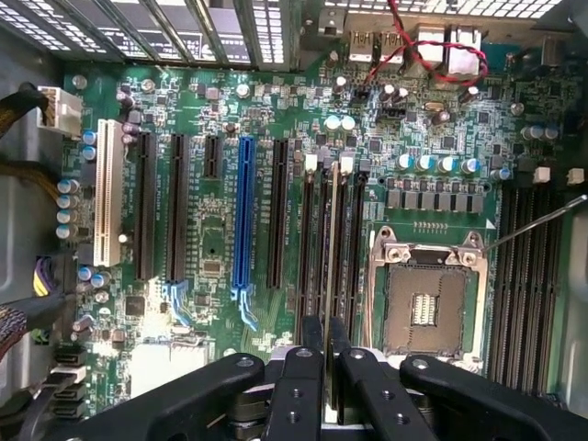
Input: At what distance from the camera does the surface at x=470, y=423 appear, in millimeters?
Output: Roughly 88 millimeters.
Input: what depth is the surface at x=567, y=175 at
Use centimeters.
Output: I'd say 22.1 centimeters.
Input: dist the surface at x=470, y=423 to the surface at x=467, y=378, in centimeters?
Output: I get 1.1 centimeters.
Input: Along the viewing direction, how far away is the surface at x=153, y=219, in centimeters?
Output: Depth: 22.0 centimeters.
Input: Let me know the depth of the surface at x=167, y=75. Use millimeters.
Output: Around 218 millimeters.
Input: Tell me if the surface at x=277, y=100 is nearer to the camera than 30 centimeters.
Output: yes
